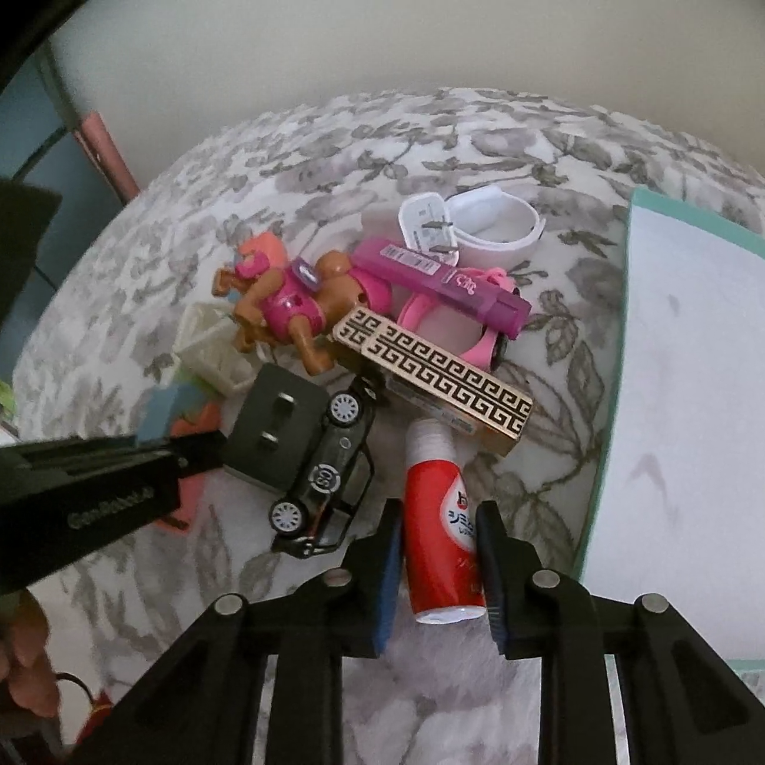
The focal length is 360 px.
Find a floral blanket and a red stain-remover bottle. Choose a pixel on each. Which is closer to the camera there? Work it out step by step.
Floral blanket: at (298, 173), depth: about 25.6 cm
Red stain-remover bottle: at (445, 582), depth: about 8.8 cm
Comparison: 8.8 < 25.6
Closer to the camera: red stain-remover bottle
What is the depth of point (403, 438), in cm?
15.1
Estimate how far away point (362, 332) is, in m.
0.134
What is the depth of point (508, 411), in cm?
12.3
